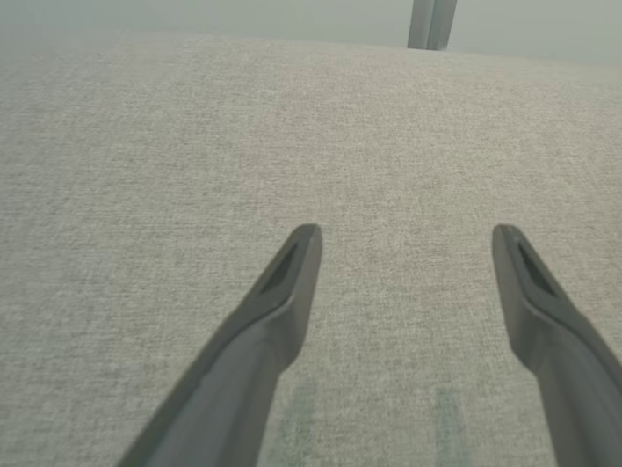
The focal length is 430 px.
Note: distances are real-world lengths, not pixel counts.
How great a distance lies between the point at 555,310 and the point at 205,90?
23.6 cm

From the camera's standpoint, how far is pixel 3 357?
0.486ft

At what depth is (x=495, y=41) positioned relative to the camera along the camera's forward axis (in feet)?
1.963

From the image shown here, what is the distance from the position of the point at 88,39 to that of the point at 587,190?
0.330 m

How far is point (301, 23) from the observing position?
0.588 meters

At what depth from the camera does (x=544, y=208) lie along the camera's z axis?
19.4 cm

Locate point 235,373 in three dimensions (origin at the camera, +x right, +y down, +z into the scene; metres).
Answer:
(-0.012, 0.023, 0.075)

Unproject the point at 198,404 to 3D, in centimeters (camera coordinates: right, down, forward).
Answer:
(-1.7, 2.6, 6.9)

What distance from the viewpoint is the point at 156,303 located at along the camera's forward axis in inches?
6.31

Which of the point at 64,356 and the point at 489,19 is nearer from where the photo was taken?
the point at 64,356

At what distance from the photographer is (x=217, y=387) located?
72 mm

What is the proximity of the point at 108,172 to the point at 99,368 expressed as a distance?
3.72 inches

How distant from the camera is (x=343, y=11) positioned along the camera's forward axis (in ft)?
1.887

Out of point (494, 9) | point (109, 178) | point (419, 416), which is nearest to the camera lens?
point (419, 416)

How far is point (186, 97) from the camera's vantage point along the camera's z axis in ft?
0.836

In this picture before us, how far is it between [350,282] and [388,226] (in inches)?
1.36

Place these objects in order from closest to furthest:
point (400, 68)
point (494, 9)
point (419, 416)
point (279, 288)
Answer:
point (279, 288) → point (419, 416) → point (400, 68) → point (494, 9)

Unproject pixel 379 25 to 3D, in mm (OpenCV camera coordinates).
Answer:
(95, -292, 587)

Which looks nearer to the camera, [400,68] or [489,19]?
[400,68]

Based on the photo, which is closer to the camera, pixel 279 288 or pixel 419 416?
pixel 279 288

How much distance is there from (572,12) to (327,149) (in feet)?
1.915

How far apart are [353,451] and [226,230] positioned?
9.7 centimetres

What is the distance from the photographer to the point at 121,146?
0.220 meters
